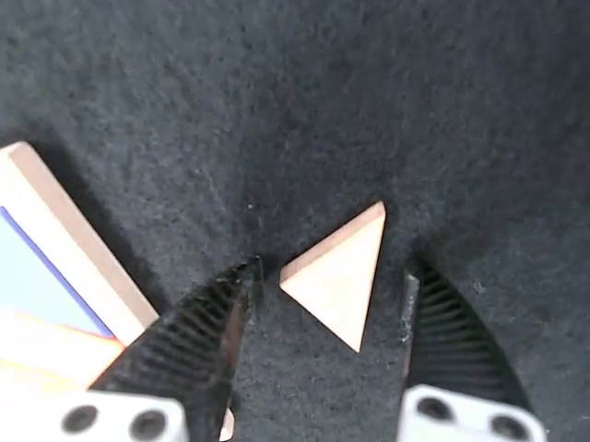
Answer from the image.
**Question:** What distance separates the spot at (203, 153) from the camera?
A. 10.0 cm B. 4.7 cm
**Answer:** A

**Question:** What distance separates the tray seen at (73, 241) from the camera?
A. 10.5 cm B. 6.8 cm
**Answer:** A

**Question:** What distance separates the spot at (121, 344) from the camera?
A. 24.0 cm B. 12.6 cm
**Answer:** B

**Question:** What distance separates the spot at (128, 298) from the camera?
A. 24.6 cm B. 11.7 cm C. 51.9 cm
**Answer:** B

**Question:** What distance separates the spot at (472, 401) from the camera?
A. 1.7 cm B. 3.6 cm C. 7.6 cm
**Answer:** C

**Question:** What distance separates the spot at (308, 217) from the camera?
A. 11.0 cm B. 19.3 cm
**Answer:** A

